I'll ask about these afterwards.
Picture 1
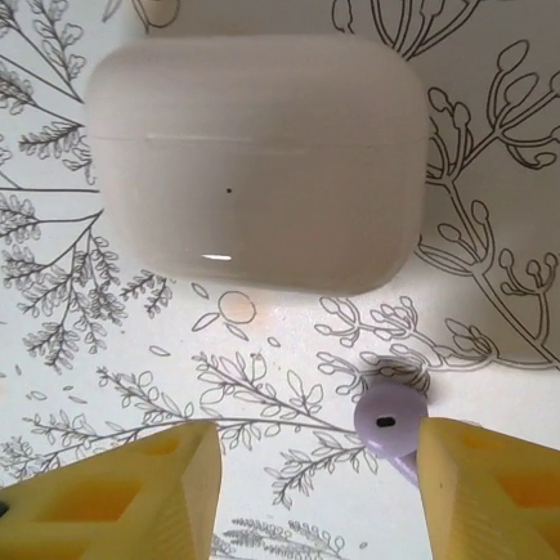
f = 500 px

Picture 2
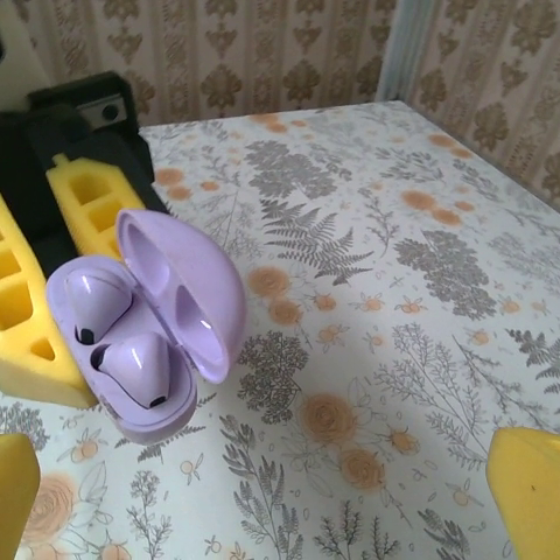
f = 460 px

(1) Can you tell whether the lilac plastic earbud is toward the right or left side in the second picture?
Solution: Left
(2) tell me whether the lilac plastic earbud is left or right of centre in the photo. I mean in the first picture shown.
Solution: Right
